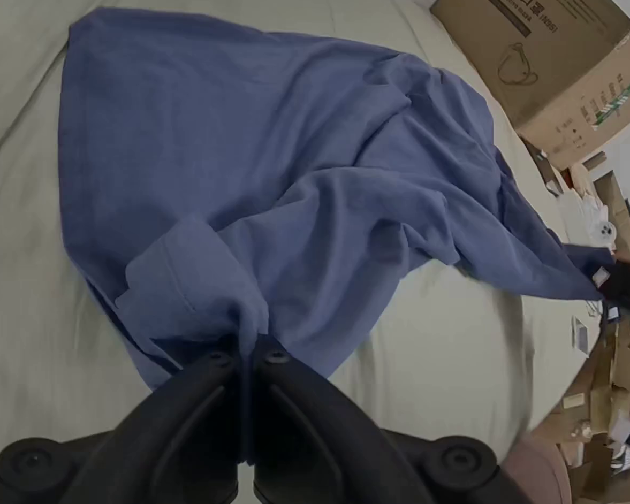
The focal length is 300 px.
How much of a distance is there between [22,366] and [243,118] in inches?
8.77

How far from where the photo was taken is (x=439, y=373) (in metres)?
0.242

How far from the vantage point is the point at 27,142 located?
12.1 cm

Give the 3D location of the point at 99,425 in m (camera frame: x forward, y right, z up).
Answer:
(0.113, -0.102, -0.094)

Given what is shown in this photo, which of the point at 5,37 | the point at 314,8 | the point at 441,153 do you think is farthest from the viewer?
the point at 314,8

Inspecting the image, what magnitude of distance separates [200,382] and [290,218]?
0.125m

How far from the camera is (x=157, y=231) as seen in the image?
0.493 feet

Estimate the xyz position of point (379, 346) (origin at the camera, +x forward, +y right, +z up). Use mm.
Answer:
(215, 48, -69)

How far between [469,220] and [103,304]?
1.056 ft

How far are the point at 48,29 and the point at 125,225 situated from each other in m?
0.220

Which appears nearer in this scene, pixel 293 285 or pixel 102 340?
pixel 102 340

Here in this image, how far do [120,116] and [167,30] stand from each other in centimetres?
11.7

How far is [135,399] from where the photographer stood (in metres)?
0.127

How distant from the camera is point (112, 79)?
6.43 inches

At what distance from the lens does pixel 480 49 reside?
2.396 feet

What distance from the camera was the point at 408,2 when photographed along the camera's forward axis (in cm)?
71.8

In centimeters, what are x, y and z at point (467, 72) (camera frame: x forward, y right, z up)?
(64.9, 42.4, 43.7)

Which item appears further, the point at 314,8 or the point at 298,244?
the point at 314,8

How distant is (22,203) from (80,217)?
0.040 m

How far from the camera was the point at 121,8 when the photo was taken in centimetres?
18.3

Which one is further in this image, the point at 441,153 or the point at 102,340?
the point at 441,153

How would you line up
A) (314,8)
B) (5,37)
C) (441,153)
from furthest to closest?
(314,8) > (441,153) > (5,37)

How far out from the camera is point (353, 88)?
287mm
